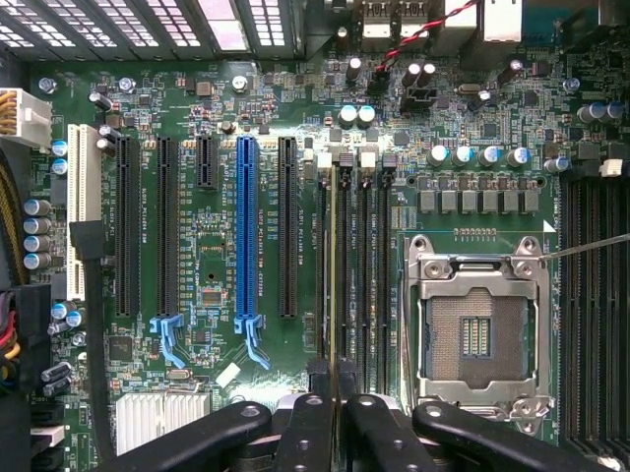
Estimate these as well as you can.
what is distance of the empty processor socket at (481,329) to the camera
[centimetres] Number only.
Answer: 20
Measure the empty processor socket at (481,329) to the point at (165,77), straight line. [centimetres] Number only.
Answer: 21
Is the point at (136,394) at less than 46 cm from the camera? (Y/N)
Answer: Y
